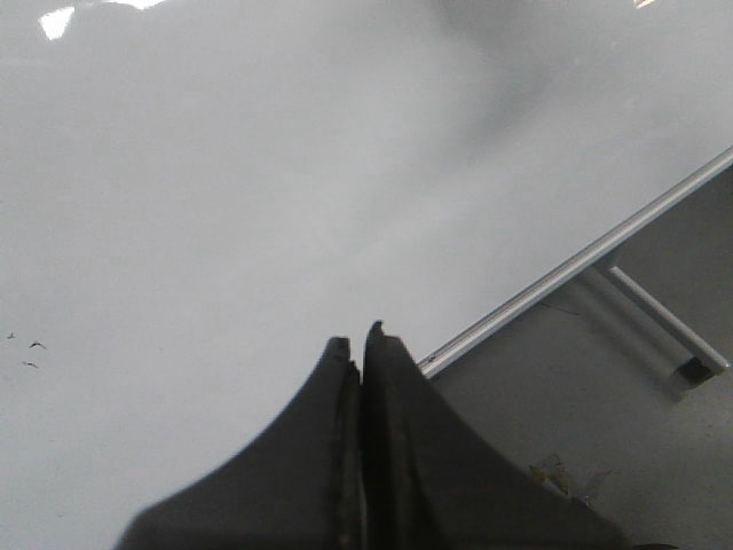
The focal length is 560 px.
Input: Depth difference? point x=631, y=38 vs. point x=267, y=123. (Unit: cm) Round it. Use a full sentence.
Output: From the viewpoint, point x=631, y=38 is farther than point x=267, y=123 by approximately 12 cm.
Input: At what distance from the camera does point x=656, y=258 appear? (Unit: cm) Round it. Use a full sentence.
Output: Point x=656, y=258 appears at a camera distance of 137 cm.
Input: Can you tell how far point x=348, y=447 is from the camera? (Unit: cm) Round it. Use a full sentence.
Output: Relative to the camera, point x=348, y=447 sits at a depth of 8 cm.
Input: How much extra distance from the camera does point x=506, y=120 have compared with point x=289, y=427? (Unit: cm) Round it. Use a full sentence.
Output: The camera's distance to point x=506, y=120 is greater than its distance to point x=289, y=427 by 31 cm.
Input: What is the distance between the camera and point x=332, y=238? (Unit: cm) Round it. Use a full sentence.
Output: Seen from the camera, point x=332, y=238 lies at a depth of 36 cm.
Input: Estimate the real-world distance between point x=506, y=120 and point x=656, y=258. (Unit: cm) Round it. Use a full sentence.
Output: The Euclidean distance from point x=506, y=120 to point x=656, y=258 measures 115 cm.
